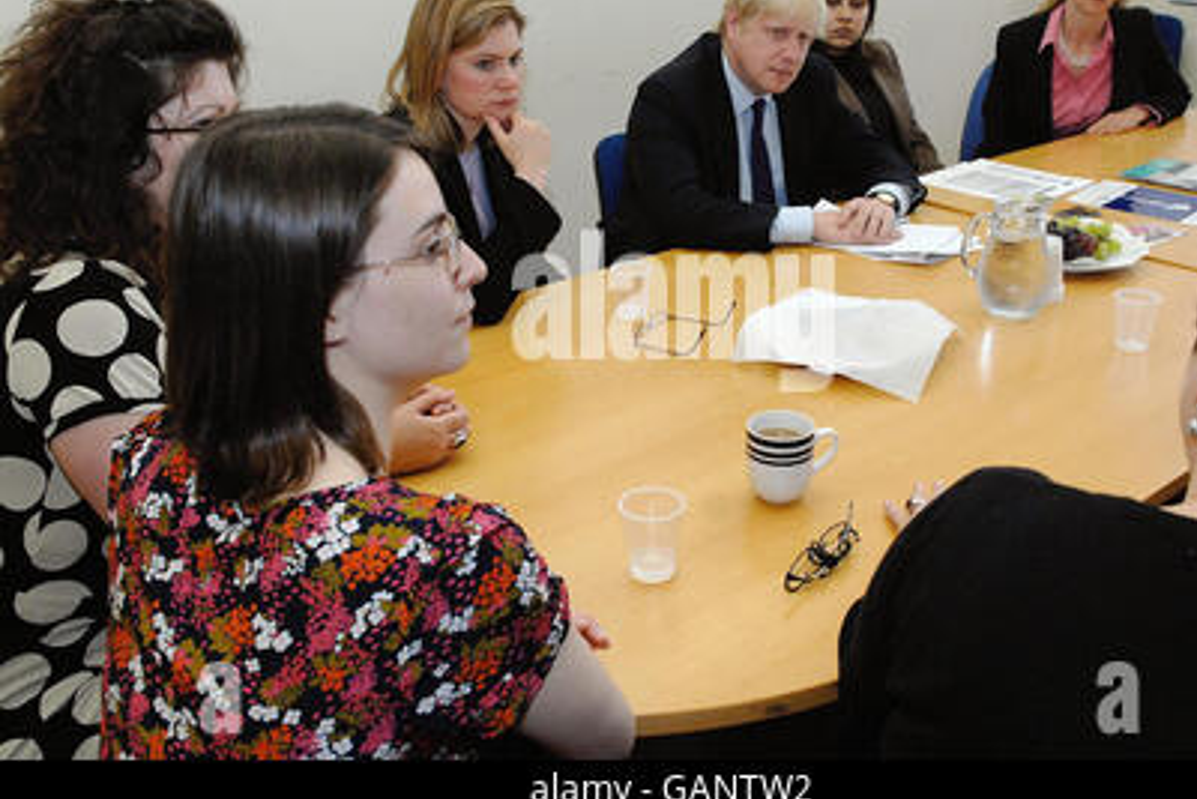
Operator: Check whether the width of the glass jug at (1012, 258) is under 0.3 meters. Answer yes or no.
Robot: Yes
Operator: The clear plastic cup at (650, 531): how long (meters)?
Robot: 0.105 meters.
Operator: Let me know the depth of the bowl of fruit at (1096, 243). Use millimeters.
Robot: Close to 2770 millimeters.
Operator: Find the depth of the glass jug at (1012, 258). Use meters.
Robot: Roughly 2.532 meters.
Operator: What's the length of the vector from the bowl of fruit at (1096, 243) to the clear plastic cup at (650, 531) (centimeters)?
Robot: Roughly 115.0 centimeters.
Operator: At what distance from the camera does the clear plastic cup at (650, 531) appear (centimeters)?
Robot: Around 192.1 centimeters.
